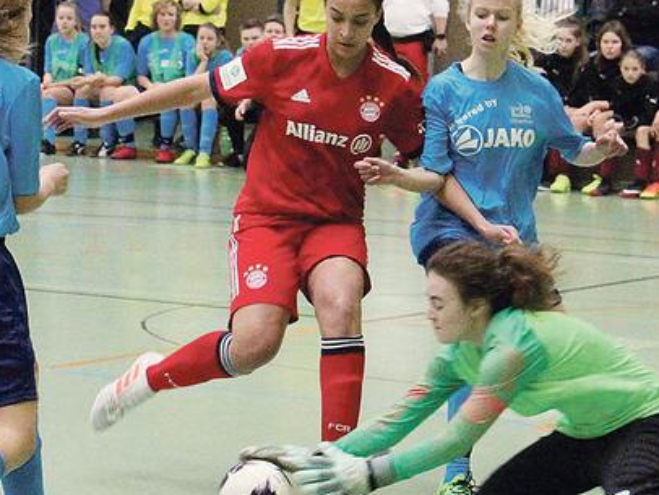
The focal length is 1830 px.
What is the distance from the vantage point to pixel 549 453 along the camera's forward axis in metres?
5.03

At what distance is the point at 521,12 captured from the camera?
5763mm

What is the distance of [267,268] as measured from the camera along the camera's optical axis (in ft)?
18.3

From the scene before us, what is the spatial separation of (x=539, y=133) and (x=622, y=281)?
4912 mm

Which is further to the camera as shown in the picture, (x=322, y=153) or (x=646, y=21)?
(x=646, y=21)

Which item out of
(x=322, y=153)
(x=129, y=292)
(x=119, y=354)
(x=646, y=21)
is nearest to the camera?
(x=322, y=153)

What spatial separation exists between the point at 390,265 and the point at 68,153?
29.7ft

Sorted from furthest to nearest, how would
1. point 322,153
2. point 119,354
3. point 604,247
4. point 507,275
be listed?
point 604,247 → point 119,354 → point 322,153 → point 507,275

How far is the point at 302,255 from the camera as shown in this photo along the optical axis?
18.4ft

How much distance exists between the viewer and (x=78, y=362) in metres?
7.38

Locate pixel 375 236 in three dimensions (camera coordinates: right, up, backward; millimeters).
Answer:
(315, 77, -12484)

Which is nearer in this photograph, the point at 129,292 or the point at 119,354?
the point at 119,354

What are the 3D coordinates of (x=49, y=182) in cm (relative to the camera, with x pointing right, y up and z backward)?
(-70, 16, -455)

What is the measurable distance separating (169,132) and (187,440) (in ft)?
42.4

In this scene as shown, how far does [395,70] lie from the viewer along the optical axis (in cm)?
574

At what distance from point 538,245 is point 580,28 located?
1225 centimetres

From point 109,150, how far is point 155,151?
0.51 metres

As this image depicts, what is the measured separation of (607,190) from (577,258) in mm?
5588

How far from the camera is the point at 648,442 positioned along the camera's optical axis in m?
4.87

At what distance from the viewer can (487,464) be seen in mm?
5936

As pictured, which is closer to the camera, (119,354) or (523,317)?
(523,317)

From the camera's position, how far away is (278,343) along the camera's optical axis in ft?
18.1

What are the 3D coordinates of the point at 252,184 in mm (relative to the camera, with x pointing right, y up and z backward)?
(-243, 199, -5764)
